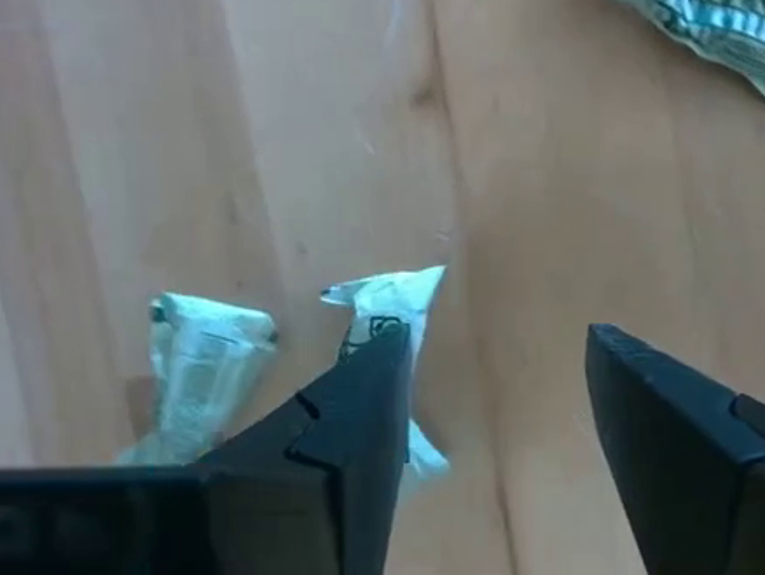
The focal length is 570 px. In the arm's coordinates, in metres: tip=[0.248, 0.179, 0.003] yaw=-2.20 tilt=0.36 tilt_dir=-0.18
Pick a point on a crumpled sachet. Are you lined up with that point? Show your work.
Crumpled sachet: at (400, 287)
Spot straight below the gripper: (515, 343)
Gap right in the picture ≈ -0.025 m
Gap up in the picture ≈ 0.012 m
Picture right, in the arm's axes = (cos(yaw), sin(yaw)) = (cos(-2.20), sin(-2.20)) = (-0.589, -0.808)
Picture up, in the arm's axes = (-sin(yaw), cos(yaw)) = (0.808, -0.589)
Move = gap right × picture right + gap up × picture up = -0.025 × (-0.589, -0.808) + 0.012 × (0.808, -0.589) = (0.024, 0.013) m
Goal = tip + move = (0.248, 0.179) + (0.024, 0.013) = (0.272, 0.192) m
Length of the move = √(0.024² + 0.013²) = 0.027 m
Lined up (within 0.02 m)? 0.027 ≥ 0.02, so no
